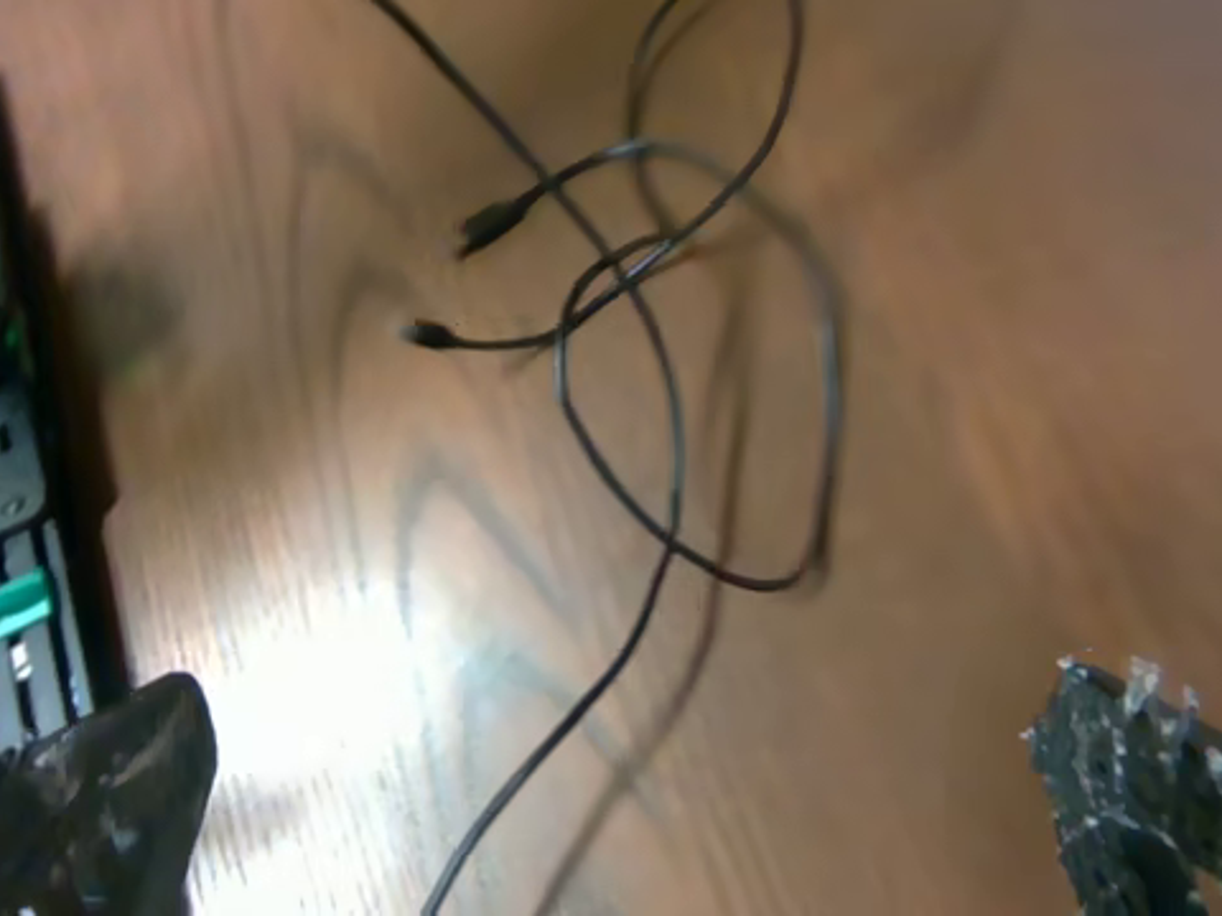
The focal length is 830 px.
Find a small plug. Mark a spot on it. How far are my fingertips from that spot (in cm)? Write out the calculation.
Where the fingertips would meet: pixel (609, 757), depth ≈ 9.5 cm
Small plug: pixel (502, 215), depth ≈ 41.8 cm
Ahead = object depth − fingertip depth = 41.8 − 9.5 = 32.3 cm
Right of the fingertips ≈ -5.5 cm
Down from the fingertips ≈ -15.6 cm
Distance = √(ahead² + right² + down²) = √(32.3² + (-5.5)² + (-15.6)²) = 36.3 cm
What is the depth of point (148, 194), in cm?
45.6
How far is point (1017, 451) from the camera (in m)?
0.35
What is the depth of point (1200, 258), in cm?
36.1
